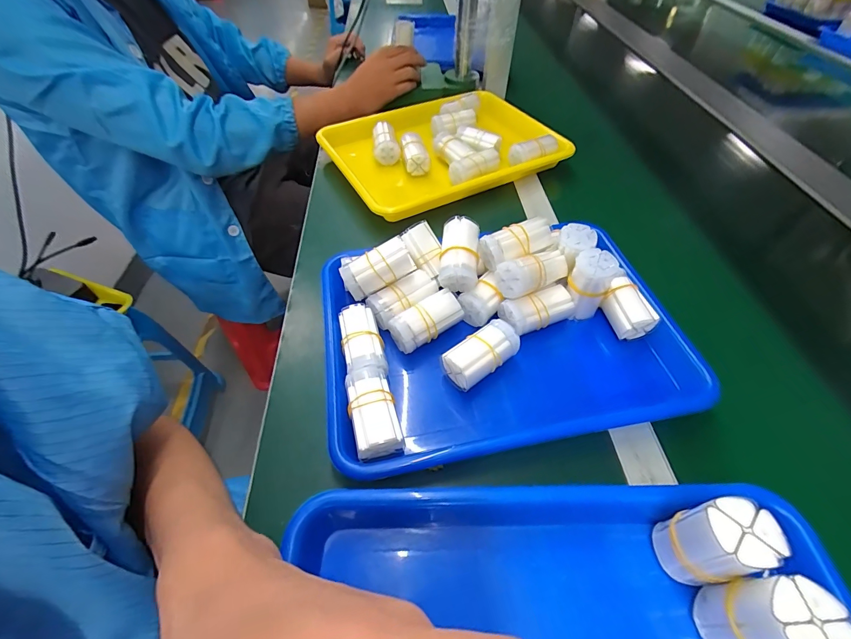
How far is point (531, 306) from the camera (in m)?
0.363
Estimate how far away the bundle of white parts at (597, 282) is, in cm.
37.5
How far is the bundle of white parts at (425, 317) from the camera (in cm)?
36.8
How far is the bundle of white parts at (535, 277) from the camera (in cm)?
37.2
